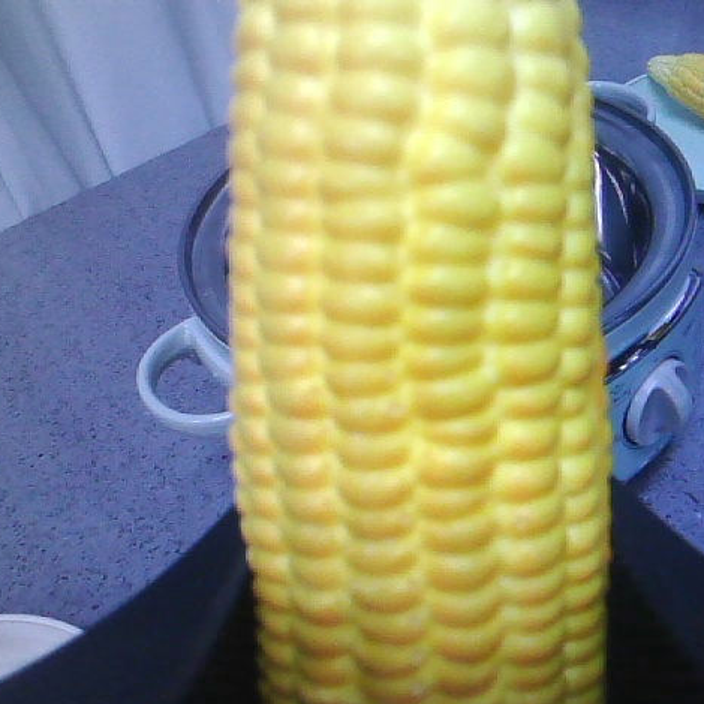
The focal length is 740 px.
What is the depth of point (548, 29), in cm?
7.7
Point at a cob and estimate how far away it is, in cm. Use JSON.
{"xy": [417, 345], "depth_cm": 7.6}
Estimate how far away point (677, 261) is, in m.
0.299
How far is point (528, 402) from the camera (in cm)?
8.0
